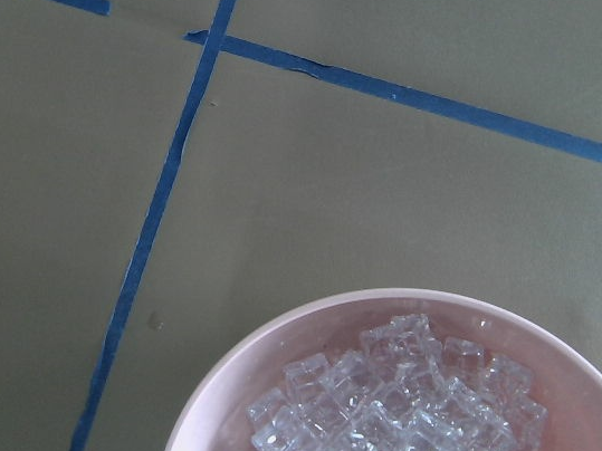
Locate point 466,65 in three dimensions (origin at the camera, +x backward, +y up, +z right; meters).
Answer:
(-0.298, 0.092, 0.095)

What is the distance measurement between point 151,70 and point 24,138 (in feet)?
0.31

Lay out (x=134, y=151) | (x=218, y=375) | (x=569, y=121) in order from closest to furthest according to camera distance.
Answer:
(x=218, y=375) → (x=569, y=121) → (x=134, y=151)

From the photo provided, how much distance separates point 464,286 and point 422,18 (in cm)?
15.6

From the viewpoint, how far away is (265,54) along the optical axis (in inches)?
12.15

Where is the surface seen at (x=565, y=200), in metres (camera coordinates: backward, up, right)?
(-0.293, 0.014, 0.147)

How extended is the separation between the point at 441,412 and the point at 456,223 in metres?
0.10

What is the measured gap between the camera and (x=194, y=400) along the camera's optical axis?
211 mm

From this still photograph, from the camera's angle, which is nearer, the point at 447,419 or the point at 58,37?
the point at 447,419

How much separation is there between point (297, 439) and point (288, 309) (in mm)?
75

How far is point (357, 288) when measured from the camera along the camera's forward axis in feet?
0.99

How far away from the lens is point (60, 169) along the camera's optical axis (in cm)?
32.0

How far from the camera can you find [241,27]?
31.0 cm

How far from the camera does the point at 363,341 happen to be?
10.50 inches

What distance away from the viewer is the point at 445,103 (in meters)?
0.30

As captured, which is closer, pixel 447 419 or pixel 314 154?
pixel 447 419

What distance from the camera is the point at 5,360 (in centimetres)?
32.3

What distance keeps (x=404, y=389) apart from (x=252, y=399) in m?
0.08

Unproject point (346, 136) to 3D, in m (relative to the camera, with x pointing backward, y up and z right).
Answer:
(-0.304, 0.052, 0.027)

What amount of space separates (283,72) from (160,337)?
177mm

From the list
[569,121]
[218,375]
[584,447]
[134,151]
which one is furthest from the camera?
[134,151]

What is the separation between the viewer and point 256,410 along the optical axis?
26.8 cm

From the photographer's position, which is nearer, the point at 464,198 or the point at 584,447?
the point at 584,447
